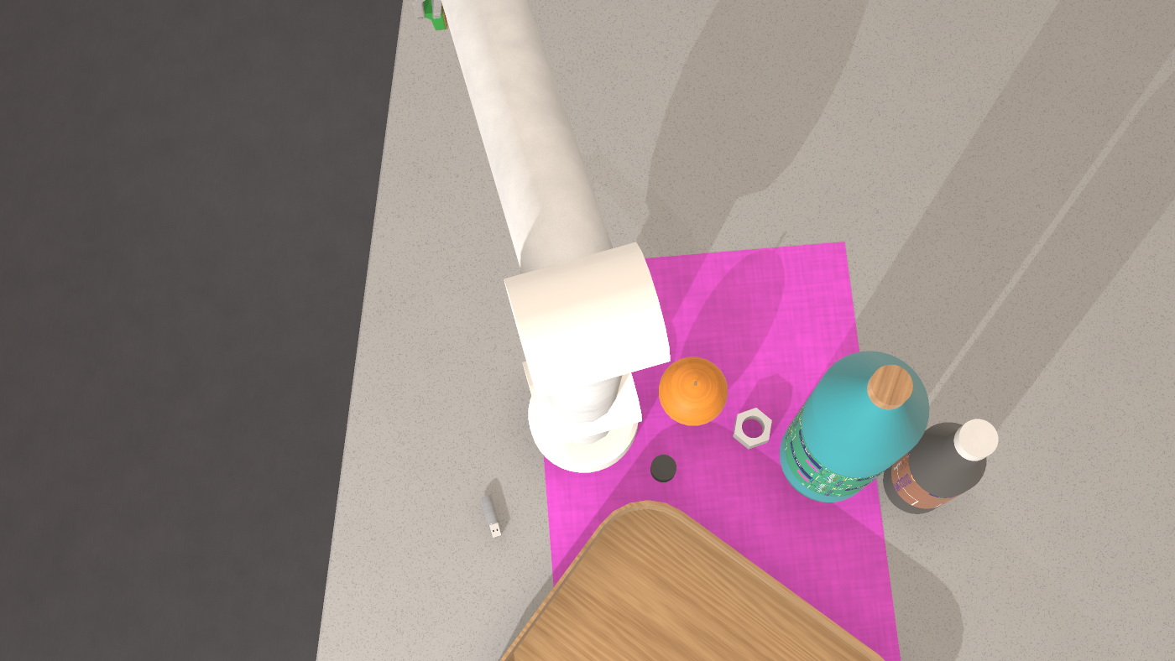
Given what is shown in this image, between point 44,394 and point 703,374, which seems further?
point 44,394

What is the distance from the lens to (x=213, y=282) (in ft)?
7.69

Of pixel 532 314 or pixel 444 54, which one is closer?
pixel 532 314

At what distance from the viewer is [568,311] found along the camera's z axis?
84.3cm

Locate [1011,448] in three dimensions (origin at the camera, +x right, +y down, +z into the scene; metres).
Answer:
(0.394, 0.110, 1.333)

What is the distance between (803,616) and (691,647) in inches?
4.14

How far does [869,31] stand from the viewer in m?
1.44

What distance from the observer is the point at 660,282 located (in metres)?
1.38

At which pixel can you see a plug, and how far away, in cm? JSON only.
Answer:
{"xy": [491, 515], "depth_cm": 131.4}

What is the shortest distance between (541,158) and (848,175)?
0.57 metres

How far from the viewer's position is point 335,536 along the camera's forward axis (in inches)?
51.98

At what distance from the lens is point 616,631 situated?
1293 mm

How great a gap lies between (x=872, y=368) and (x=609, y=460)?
31.3cm

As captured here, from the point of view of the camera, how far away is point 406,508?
4.350 feet

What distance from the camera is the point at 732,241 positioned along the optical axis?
1386 mm

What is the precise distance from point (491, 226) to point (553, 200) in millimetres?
503

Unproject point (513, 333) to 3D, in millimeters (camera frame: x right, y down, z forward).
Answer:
(-71, 3, 1366)

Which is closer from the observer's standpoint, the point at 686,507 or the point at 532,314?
the point at 532,314
